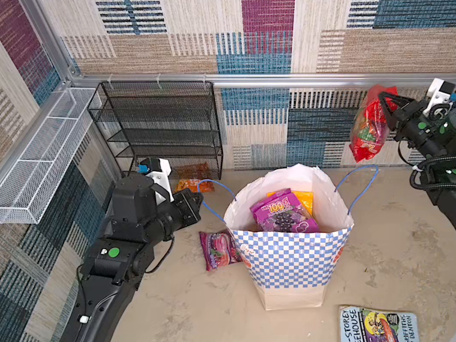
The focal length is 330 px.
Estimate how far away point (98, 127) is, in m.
1.099
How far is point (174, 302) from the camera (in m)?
0.917
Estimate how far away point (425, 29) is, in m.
0.890
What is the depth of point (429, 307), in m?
0.904
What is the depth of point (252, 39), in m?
0.902
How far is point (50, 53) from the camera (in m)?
0.875
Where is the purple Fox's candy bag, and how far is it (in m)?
(219, 250), 0.980 m
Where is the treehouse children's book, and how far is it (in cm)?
(368, 334), 83.0 cm
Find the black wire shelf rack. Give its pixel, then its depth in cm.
(176, 123), 111.7 cm
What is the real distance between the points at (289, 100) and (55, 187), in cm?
70.7
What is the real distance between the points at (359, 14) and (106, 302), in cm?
88.2
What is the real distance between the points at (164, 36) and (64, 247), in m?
0.647
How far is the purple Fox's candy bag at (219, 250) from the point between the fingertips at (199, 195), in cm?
31.0
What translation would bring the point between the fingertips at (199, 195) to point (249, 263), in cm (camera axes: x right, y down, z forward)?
10.5, 16.2, 7.3
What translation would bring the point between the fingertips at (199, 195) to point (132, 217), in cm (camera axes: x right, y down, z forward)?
-6.1, 3.8, -21.6
